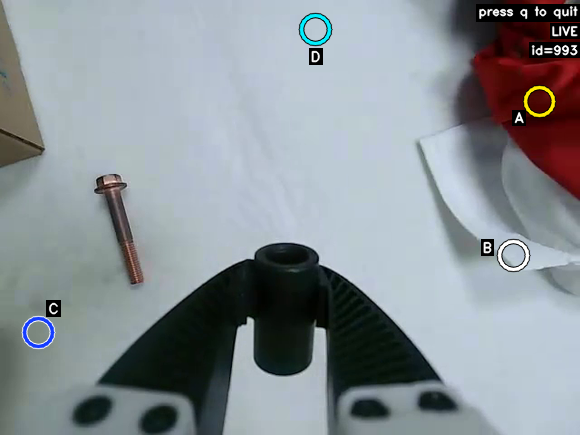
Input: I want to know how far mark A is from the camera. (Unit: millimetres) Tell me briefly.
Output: The range from the camera to mark A is 241 millimeters.
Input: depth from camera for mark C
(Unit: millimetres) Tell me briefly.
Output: Relative to the camera, mark C sits at a depth of 272 millimeters.
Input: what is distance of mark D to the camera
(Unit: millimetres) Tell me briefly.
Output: In this image, the depth of mark D is roughly 298 millimeters.
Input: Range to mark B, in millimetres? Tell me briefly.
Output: The camera is separated from mark B by 252 millimeters.
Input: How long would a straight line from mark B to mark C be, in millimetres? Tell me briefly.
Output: The segment joining mark B and mark C has a length of 310 millimeters.
